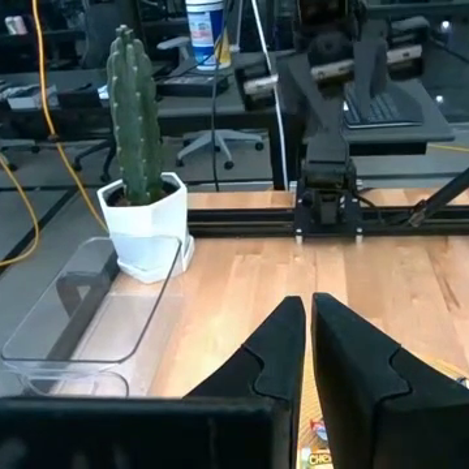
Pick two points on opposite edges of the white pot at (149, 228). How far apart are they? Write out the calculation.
Real size ≈ 12.6 cm
Edges: (111, 239), (186, 215)
Size in pixels = √((186 - 111)² + (239 - 215)²) = 79 px
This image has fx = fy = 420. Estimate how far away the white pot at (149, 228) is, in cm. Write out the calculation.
Depth = focal length · real size / size in pixels = 420 · 12.6 / 79 = 67.0 cm
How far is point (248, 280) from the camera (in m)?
0.703
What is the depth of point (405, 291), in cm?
65.4
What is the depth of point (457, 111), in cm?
357.9
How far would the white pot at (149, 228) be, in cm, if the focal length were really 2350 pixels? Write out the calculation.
Depth = focal length · real size / size in pixels = 2350 · 12.6 / 79 = 374.8 cm
